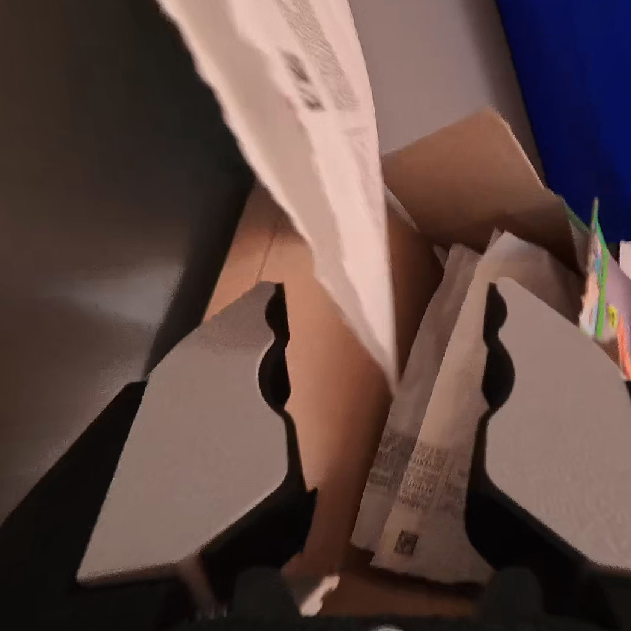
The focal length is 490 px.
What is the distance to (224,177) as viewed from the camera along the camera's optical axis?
0.216 metres

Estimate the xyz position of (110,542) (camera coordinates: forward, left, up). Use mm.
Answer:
(69, 26, -30)

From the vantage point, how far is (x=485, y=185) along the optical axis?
0.739 ft

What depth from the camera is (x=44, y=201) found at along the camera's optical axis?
179mm

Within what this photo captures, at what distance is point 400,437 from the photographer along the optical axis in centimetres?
24.9

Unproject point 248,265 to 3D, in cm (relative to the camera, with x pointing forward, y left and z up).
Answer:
(21.8, 2.6, 2.2)

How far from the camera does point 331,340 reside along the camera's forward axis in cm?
24.3

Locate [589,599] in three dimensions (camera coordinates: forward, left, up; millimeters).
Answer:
(57, -36, -36)

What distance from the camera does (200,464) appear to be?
78mm

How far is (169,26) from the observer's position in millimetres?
186

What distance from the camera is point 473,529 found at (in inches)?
2.94

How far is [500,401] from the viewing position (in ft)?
0.313
